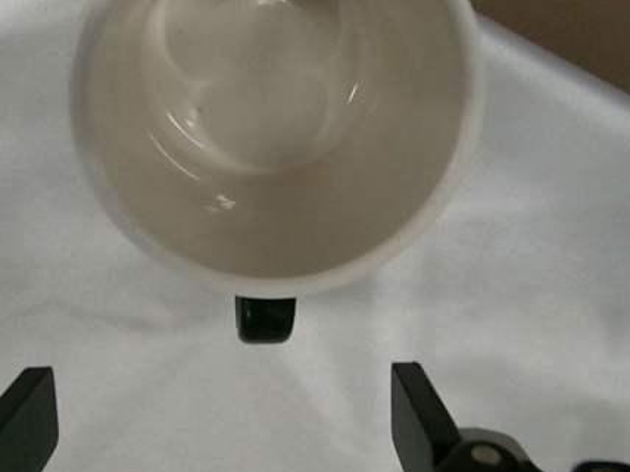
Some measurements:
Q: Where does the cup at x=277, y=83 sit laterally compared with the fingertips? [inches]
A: Looks like 0.7 inches to the right.
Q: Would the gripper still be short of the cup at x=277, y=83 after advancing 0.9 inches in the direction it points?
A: Yes
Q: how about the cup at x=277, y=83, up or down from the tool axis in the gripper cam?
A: Move the hand up.
